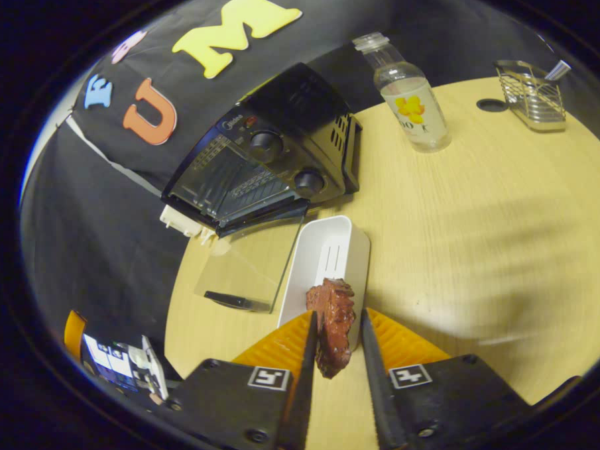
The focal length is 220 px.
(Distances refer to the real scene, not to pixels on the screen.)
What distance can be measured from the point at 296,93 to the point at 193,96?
0.488m

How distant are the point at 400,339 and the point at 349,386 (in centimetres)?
11.9

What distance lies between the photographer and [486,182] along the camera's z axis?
0.503 ft

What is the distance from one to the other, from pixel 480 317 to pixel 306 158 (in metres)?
0.233

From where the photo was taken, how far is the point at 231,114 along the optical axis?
16.6 centimetres

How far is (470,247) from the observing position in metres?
0.142

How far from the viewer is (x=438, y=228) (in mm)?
174

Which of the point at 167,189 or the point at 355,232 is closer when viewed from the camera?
the point at 355,232

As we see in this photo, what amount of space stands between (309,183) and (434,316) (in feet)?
0.626

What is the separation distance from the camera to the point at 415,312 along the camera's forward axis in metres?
0.149

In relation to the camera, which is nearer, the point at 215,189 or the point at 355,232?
the point at 355,232

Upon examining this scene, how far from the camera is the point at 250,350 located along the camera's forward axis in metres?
0.090

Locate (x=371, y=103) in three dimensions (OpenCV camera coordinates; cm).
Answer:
(17.8, -38.0, 46.4)

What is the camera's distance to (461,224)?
158mm

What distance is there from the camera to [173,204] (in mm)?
381

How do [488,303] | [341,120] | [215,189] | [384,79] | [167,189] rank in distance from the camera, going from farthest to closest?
[215,189], [167,189], [341,120], [384,79], [488,303]

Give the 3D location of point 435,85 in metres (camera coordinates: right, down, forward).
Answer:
(0.304, -0.393, 0.325)

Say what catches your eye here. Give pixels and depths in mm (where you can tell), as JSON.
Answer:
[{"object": "wire holder", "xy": [530, 96]}, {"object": "clear bottle", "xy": [412, 96]}, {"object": "white tray", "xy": [332, 249], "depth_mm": 244}, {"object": "oven", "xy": [266, 166]}]
